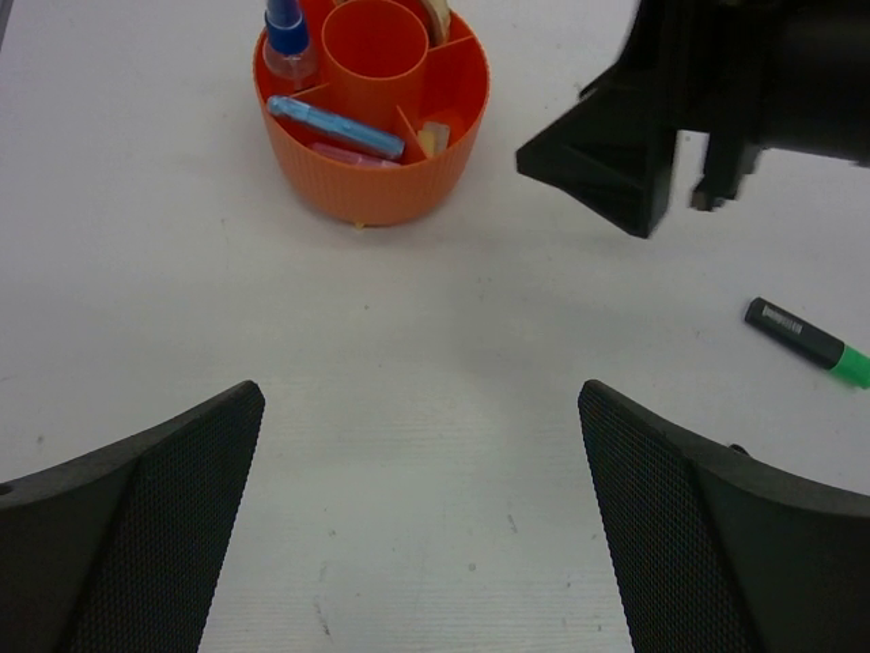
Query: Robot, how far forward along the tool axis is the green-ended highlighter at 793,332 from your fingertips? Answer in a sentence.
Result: The gripper's remaining advance to be level with the green-ended highlighter at 793,332 is 19.0 centimeters.
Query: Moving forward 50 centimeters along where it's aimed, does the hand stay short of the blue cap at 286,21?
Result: No
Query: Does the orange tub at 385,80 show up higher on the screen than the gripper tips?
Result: Yes.
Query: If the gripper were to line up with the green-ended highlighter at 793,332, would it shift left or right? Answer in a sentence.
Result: The green-ended highlighter at 793,332 is positioned to the gripper's right.
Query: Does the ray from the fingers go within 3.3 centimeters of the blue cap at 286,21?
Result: No
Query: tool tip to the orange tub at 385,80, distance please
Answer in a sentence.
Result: Distance from the claw tips to the orange tub at 385,80 is estimated at 22.9 centimeters.
